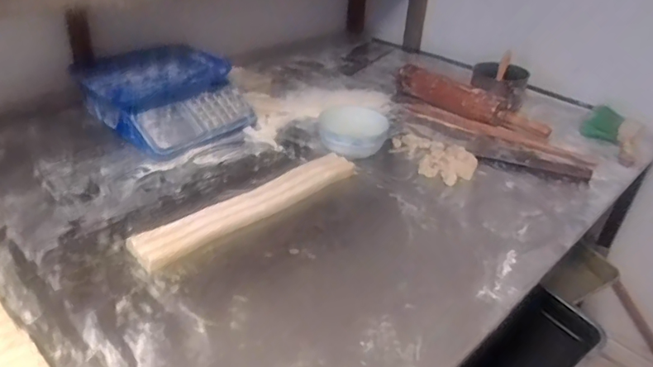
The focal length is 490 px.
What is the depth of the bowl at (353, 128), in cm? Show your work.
Edges: (317, 127), (389, 127)
Actual size ≈ 15.1 cm
Size in pixels = 389 - 317 = 72 px
Depth = focal length · actual size / size in pixels = 490 · 15.1 / 72 = 102.8 cm
